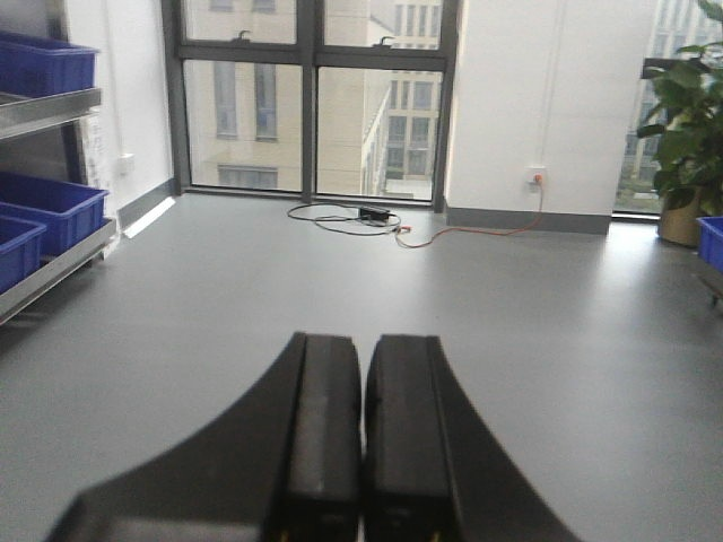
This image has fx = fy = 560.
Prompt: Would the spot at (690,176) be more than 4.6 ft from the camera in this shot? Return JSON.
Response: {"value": true}

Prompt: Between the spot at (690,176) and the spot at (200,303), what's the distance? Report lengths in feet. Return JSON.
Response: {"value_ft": 8}

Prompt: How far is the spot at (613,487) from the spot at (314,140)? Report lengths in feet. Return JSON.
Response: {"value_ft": 8}

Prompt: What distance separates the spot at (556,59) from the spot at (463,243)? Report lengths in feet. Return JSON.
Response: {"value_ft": 3}

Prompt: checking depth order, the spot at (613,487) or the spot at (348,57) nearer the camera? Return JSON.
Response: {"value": "spot at (613,487)"}

